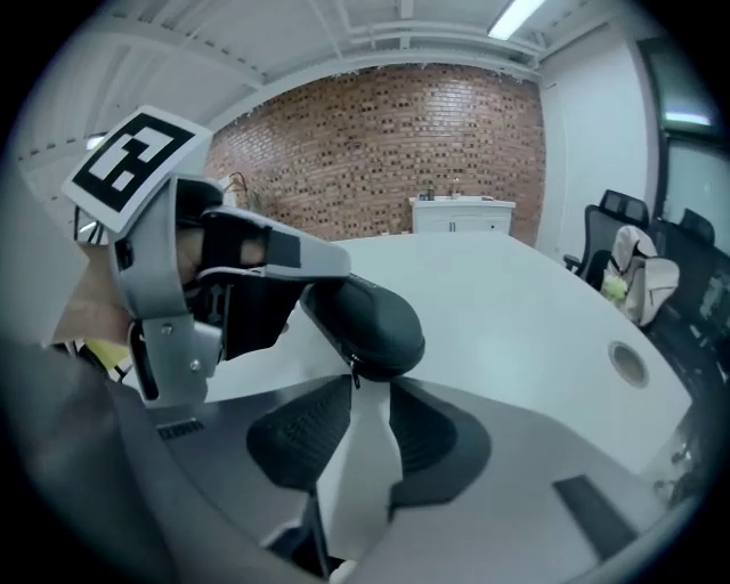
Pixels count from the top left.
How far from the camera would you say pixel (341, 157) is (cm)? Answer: It's roughly 166.1 cm from the lens.
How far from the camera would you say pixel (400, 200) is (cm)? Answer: It's roughly 184.9 cm from the lens.
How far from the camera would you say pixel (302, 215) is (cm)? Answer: It's roughly 205.9 cm from the lens.
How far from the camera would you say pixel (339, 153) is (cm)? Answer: It's roughly 163.5 cm from the lens.
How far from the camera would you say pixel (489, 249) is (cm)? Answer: It's roughly 35.3 cm from the lens.
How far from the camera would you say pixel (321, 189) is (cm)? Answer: It's roughly 187.3 cm from the lens.
